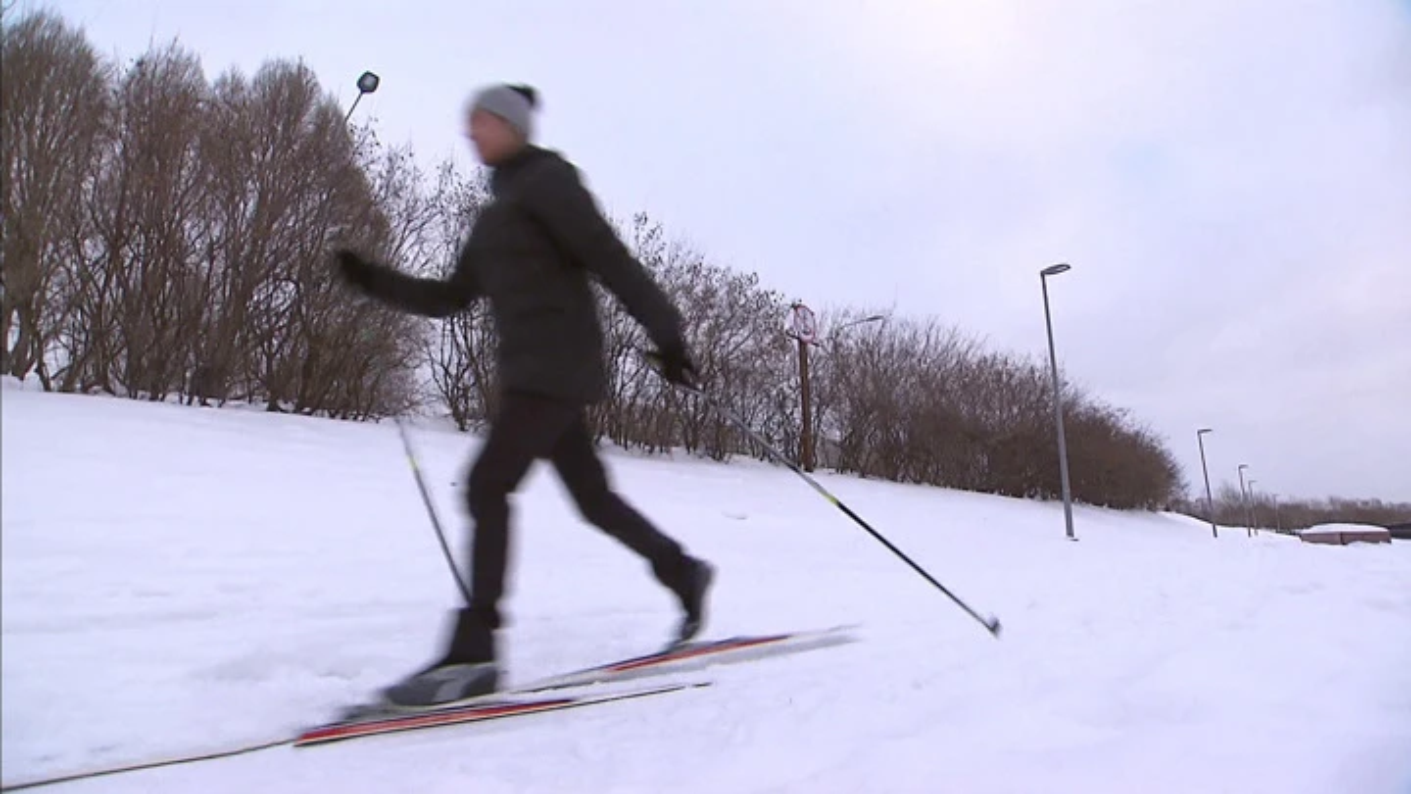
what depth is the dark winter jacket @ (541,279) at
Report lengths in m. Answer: Roughly 2.574 meters.
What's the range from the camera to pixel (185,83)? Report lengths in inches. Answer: Around 85.6 inches.
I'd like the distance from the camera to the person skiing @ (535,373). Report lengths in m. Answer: 2.614 meters.
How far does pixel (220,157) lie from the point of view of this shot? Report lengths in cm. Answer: I'd estimate 227.2 centimeters.
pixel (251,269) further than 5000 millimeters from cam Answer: no
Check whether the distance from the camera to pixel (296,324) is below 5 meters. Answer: yes
